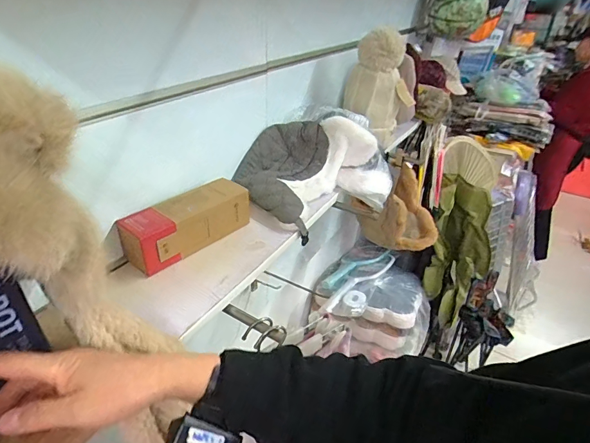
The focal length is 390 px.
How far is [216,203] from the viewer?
2.265 feet

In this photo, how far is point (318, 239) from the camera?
181.5 centimetres

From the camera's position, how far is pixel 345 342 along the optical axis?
73.8 cm

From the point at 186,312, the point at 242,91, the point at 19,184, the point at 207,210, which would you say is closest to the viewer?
the point at 19,184

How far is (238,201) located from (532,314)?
2.06m

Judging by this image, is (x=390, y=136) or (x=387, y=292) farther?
(x=387, y=292)

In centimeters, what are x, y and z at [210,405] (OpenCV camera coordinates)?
(-8.7, 18.7, 39.9)

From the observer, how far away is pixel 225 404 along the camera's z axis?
0.40m

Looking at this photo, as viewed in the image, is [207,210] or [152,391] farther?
[207,210]

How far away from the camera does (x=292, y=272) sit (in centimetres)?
171.7

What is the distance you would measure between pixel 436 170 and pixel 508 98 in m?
0.66

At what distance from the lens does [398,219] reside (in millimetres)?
1181

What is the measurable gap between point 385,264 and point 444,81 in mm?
819

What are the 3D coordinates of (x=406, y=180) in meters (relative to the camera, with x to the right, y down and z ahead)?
(0.335, -0.123, 1.177)

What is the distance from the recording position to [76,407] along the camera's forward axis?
1.138 ft

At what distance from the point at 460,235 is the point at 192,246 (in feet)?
4.31

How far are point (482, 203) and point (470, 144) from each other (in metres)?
0.30

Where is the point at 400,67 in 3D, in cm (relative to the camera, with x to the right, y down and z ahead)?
(28.8, -42.1, 107.0)

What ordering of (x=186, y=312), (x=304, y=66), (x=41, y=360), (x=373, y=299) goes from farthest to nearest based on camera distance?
(x=373, y=299) → (x=304, y=66) → (x=186, y=312) → (x=41, y=360)

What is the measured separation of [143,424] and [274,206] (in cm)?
44.4

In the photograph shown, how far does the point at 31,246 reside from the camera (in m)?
0.27

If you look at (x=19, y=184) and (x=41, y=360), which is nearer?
(x=19, y=184)

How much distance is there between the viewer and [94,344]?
0.42m
